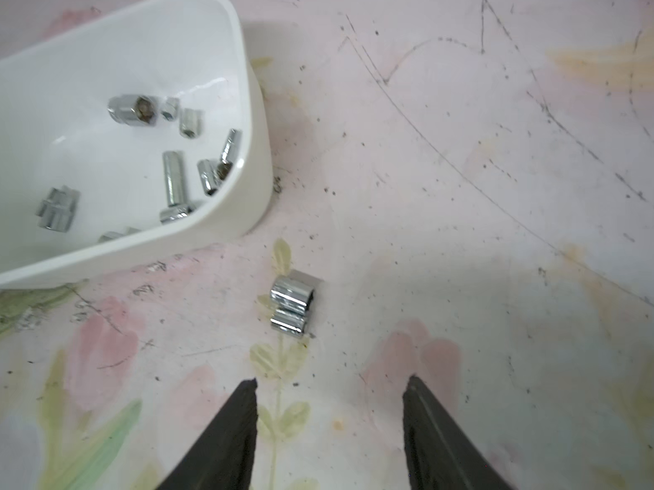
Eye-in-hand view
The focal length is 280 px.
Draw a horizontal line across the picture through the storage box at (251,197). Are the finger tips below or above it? Below
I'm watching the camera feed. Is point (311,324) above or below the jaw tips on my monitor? Above
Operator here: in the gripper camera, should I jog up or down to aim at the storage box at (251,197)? Up
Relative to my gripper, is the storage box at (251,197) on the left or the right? Left
